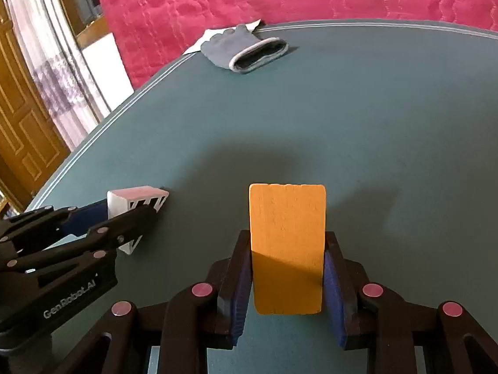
1. I need the width of the orange wooden block at (x=288, y=216). Report lengths in millimetres. A rough figure will do.
28
